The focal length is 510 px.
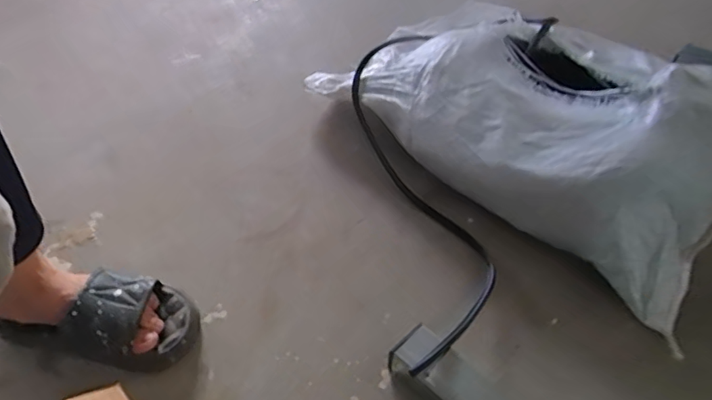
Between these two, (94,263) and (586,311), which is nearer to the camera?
(586,311)

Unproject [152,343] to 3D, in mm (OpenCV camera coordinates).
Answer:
(-225, 159, 561)

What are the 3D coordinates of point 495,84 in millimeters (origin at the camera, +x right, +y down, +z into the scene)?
(187, -154, 681)

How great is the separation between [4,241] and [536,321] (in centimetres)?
52.8

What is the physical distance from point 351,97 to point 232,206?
0.802 ft

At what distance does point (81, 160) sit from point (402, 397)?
59.6 centimetres

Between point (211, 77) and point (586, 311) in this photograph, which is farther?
point (211, 77)

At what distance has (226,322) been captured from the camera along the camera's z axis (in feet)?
2.01

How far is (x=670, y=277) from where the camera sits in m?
0.59

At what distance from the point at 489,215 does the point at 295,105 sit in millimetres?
368

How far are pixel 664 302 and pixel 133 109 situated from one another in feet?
2.77

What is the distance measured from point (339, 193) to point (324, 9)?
2.114ft

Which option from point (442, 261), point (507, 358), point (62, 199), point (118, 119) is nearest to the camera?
point (507, 358)

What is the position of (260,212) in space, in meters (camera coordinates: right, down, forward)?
(-0.138, 0.018, 0.735)

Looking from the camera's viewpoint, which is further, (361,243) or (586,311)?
(361,243)

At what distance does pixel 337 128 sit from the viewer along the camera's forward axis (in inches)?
30.83

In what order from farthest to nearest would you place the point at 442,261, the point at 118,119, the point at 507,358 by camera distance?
the point at 118,119, the point at 442,261, the point at 507,358

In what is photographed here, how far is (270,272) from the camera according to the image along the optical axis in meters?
0.67

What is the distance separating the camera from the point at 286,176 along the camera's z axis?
762 millimetres

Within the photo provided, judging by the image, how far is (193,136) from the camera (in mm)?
821

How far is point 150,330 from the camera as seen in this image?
565 mm

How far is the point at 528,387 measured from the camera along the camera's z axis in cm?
54.2

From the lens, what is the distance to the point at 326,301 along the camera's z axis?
0.63 m
